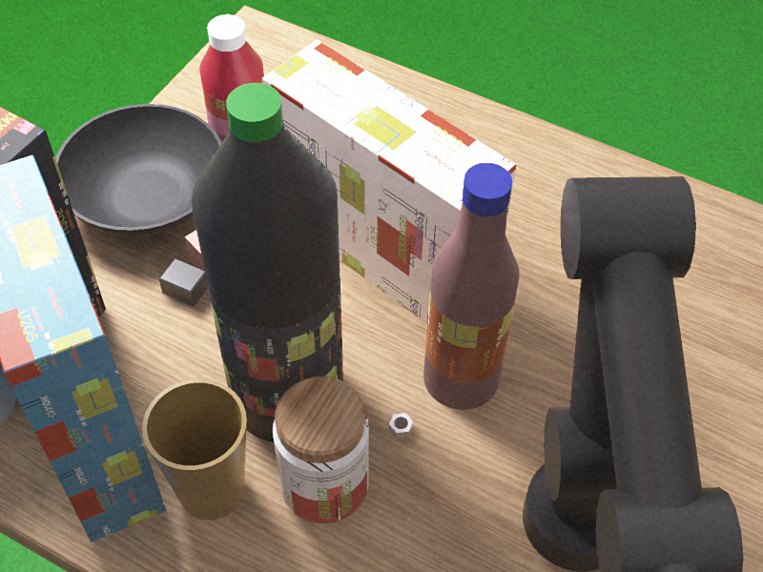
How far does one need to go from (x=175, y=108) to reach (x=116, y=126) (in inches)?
2.17

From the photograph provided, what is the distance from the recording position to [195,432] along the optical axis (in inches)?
30.33

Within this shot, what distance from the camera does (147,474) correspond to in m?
0.73

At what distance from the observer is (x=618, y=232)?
59.8 cm

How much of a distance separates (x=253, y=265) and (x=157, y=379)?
0.812 feet

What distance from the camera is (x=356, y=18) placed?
2.35 meters

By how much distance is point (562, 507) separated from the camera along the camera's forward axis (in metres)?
0.73

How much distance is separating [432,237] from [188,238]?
219mm

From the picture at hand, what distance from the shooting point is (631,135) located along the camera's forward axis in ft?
7.05

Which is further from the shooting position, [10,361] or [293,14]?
[293,14]

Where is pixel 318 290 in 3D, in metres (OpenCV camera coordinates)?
(-0.040, 0.003, 0.679)

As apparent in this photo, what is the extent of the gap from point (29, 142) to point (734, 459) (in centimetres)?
55.5

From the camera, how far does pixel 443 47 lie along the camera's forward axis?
2.30m

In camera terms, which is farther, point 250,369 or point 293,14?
point 293,14

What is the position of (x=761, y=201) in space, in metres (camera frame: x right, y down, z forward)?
(0.721, -0.160, 2.050)

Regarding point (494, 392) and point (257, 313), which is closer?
point (257, 313)

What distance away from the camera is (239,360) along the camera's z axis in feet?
2.41
